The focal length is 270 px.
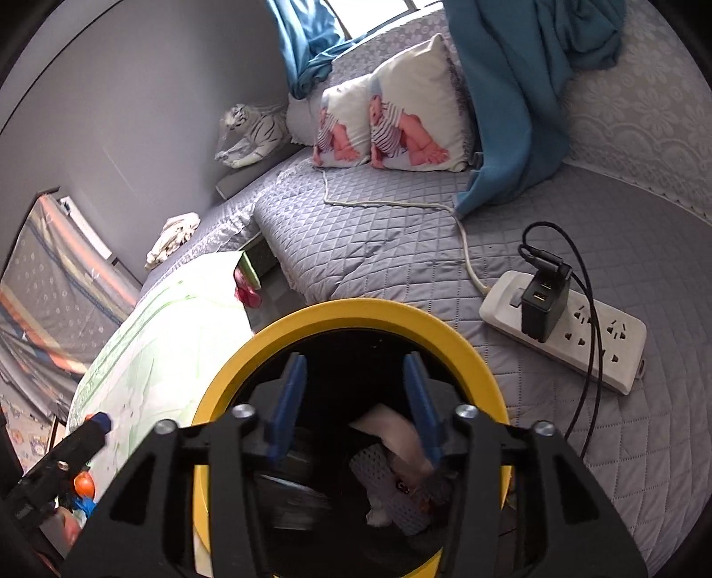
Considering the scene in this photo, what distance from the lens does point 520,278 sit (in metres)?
0.279

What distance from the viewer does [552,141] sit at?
1.295ft

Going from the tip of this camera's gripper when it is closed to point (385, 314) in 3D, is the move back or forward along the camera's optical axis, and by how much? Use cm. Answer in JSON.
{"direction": "forward", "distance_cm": 10.4}

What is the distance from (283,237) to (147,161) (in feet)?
6.363

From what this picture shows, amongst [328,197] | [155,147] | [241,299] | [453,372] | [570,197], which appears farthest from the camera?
[155,147]

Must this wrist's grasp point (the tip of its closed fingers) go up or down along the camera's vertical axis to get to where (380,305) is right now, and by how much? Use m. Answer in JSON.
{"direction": "up", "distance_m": 0.022}

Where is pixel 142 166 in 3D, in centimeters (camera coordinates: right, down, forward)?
(-175.3, -100.1, 155.8)

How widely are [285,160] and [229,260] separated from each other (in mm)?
1453

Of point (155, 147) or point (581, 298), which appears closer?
point (581, 298)

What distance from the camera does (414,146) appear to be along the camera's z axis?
654mm

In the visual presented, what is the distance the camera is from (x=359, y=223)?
59.2cm

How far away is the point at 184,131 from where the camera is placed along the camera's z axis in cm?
162.9

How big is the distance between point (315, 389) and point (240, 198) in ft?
5.324

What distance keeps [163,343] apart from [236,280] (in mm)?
361

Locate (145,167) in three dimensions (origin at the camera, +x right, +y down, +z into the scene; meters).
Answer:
(-1.725, -0.999, 1.579)

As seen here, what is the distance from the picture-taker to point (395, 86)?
1.994 ft

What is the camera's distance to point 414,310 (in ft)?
0.717

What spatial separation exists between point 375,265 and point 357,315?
0.745 feet

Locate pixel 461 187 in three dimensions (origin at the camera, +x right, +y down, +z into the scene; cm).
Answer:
(23.2, -22.3, 54.0)

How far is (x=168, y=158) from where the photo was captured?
5.431 ft

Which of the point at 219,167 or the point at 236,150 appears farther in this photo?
the point at 219,167

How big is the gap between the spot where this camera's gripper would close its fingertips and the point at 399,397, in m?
0.137

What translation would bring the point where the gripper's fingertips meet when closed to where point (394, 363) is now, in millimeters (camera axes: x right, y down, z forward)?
(34, 31, 113)

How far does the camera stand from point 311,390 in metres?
0.281

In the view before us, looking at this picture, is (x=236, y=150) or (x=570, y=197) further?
(x=236, y=150)

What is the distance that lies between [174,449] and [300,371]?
0.062 m

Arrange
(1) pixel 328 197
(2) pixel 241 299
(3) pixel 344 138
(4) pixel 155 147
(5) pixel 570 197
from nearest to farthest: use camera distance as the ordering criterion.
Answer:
(5) pixel 570 197
(2) pixel 241 299
(1) pixel 328 197
(3) pixel 344 138
(4) pixel 155 147
